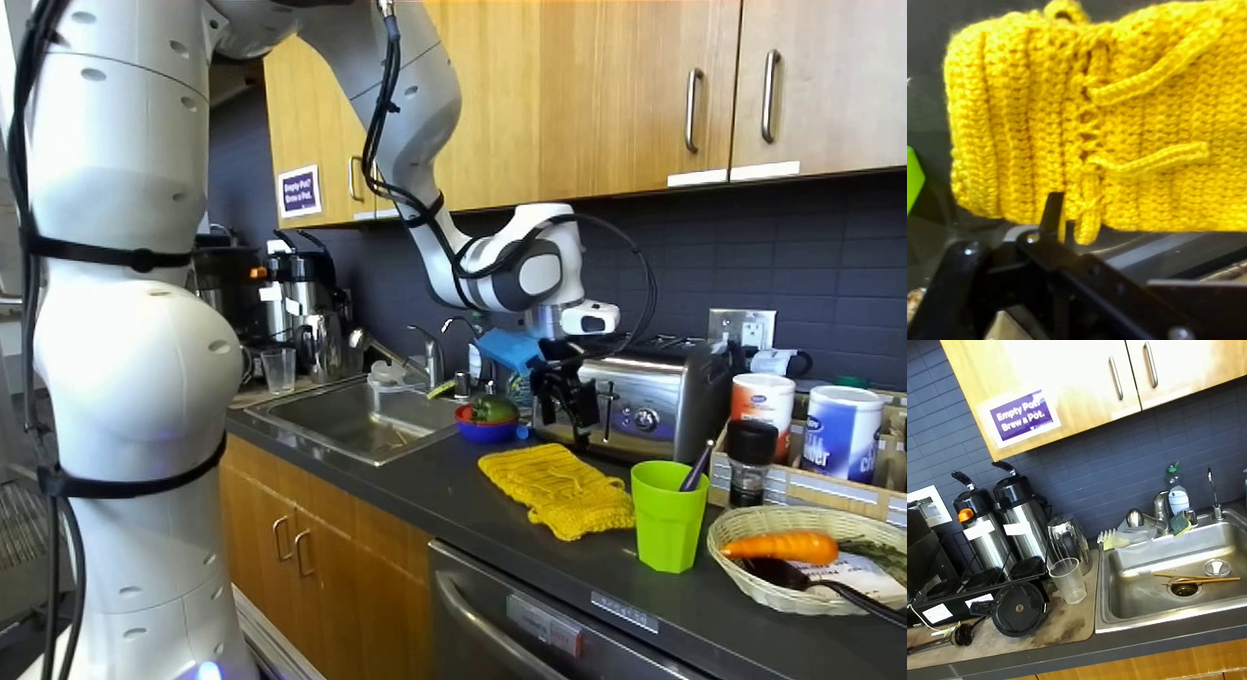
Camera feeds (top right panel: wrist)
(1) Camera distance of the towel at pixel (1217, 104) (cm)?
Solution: About 19.6 cm
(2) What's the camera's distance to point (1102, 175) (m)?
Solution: About 0.221 m
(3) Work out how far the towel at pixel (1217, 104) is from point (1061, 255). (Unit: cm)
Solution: About 14.1 cm
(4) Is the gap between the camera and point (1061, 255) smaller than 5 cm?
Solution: No
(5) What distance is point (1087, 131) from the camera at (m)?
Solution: About 0.206 m
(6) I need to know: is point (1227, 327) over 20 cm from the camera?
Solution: No
